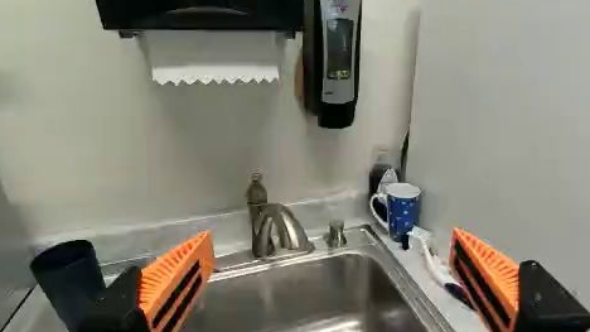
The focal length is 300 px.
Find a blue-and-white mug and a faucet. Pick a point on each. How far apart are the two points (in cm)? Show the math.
Blue-and-white mug: pixel (400, 197), depth ≈ 75.6 cm
Faucet: pixel (294, 239), depth ≈ 52.8 cm
Difference in the image plane ≈ 24.4 cm
Depth difference = 75.6 - 52.8 = 22.8 cm
Distance = √(difference in the image plane² + depth difference²) = √(24.4² + 22.8²) = 33.4 cm
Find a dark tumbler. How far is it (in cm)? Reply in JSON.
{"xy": [67, 270], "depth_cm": 48.1}
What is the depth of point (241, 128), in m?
0.737
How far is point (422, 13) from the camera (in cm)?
69.6
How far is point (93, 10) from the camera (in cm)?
56.7
